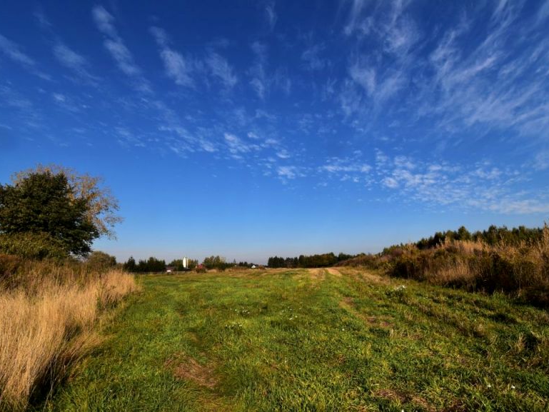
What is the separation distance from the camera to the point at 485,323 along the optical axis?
21.0ft

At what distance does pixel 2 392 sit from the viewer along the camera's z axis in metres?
3.86

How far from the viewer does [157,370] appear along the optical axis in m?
4.90

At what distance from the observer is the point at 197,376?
189 inches

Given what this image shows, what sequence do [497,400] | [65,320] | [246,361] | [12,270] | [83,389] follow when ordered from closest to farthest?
[497,400] → [83,389] → [246,361] → [65,320] → [12,270]

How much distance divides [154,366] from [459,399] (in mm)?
4562

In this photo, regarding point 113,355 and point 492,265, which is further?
point 492,265

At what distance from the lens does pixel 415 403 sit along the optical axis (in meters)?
3.50

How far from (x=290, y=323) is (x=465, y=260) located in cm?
1029

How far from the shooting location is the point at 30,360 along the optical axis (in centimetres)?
427

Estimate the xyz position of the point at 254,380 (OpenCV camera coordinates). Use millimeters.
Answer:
(-294, 2621, 4419)

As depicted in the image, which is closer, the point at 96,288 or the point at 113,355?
the point at 113,355

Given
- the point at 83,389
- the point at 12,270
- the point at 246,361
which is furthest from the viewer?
the point at 12,270

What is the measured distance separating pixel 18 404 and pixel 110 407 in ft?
3.78

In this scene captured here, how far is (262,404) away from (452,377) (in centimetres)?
265

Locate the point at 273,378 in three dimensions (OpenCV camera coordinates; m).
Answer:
(-0.02, 2.60, 4.45)

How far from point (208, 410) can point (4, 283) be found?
880 cm

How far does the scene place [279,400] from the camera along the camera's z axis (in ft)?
12.6

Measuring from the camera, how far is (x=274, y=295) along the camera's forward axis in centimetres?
1249

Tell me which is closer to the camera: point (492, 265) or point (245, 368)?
point (245, 368)

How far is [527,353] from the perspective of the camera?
471 centimetres

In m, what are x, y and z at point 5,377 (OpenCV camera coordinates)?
(-3.55, 2.28, 4.01)

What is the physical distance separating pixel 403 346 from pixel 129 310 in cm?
876
